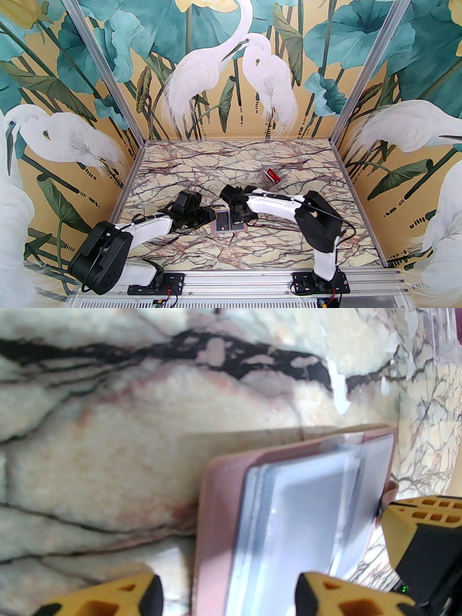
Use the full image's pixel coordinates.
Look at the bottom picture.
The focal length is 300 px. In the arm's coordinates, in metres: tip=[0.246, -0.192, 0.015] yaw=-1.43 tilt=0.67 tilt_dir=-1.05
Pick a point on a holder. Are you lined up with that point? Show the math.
Holder: pixel (207, 539)
Where the gripper would land, going straight down: (205, 568)
Offset right in the picture: about 0.001 m
Offset up in the picture: about 0.012 m
Picture right, in the arm's axes = (cos(yaw), sin(yaw)) = (cos(-1.43), sin(-1.43)) = (0.140, -0.990)
Picture up, in the arm's axes = (-sin(yaw), cos(yaw)) = (0.990, 0.140)
Move = offset right * picture right + offset up * picture up = 0.001 * (0.140, -0.990) + 0.012 * (0.990, 0.140) = (0.012, 0.001) m
New position = tip + move = (0.246, -0.192) + (0.012, 0.001) = (0.258, -0.191) m
Distance to move = sqrt(0.012^2 + 0.001^2) = 0.012 m
Lined up (within 0.02 m)? 0.012 < 0.02, so yes
